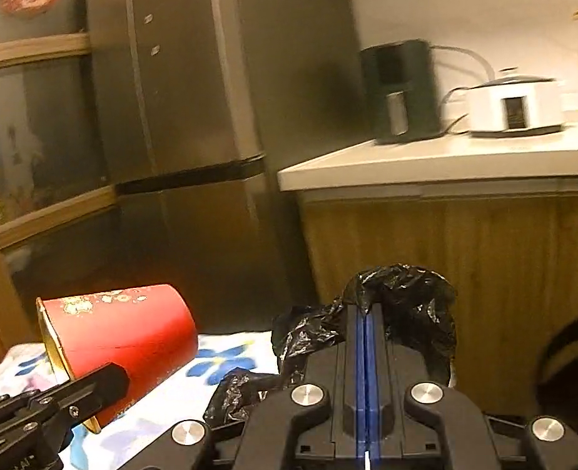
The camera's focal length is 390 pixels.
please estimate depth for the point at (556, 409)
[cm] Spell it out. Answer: Twenty-six centimetres
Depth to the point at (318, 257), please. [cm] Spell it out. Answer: One hundred centimetres
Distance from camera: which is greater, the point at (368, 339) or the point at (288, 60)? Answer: The point at (288, 60)
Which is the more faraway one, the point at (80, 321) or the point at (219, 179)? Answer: The point at (219, 179)
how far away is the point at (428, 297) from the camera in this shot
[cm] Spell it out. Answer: Twelve centimetres
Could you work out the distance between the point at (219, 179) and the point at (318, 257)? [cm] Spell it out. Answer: Thirty-two centimetres
